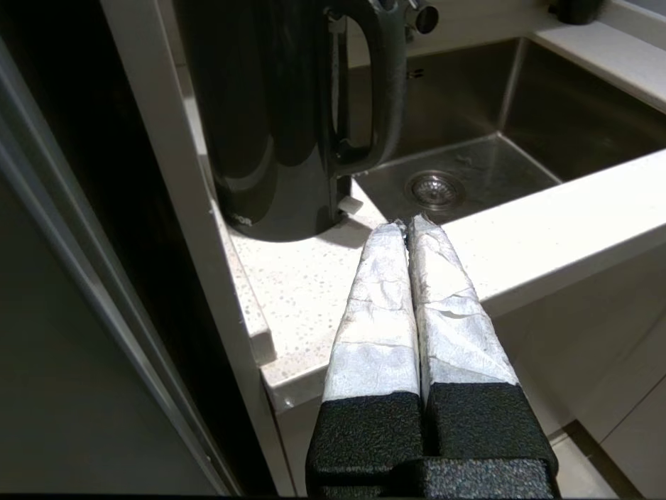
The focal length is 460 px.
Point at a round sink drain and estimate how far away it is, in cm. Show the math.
Pixel: (437, 190)
Edge pixels: (408, 184), (463, 197)
Size in the image = √((463 - 408)² + (197 - 184)²) = 57 px
Physical size ≈ 10.5 cm
Depth = focal length × physical size / size in the image = 460 × 10.5 / 57 = 84.7 cm
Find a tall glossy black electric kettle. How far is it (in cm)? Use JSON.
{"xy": [263, 45], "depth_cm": 32.0}
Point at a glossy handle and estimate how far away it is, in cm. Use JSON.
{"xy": [389, 93], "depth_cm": 33.3}
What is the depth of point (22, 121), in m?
0.150
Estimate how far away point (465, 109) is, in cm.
93.0
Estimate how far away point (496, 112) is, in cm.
97.4
